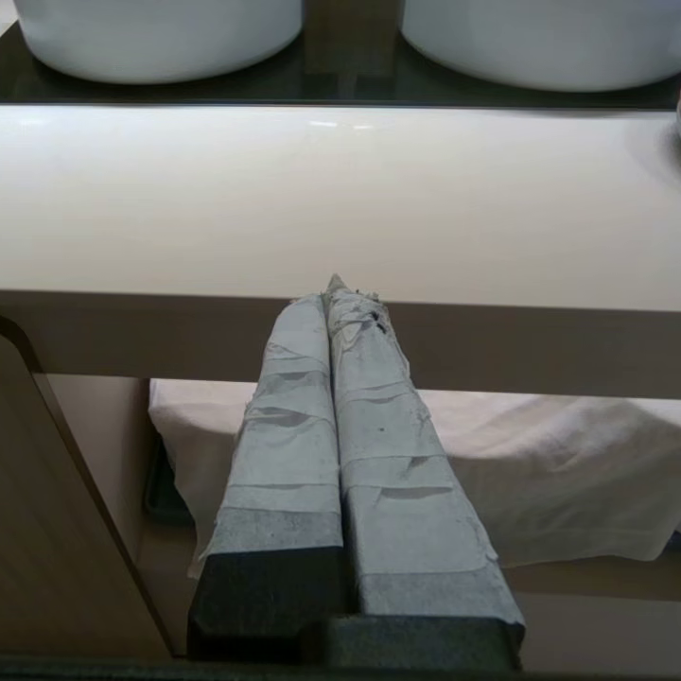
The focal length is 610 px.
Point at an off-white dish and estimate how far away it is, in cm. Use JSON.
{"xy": [112, 41], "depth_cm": 57.0}
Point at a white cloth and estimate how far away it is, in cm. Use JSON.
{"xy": [596, 474], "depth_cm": 67.5}
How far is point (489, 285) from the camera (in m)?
0.393
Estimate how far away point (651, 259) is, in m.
0.407
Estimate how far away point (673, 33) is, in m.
0.541
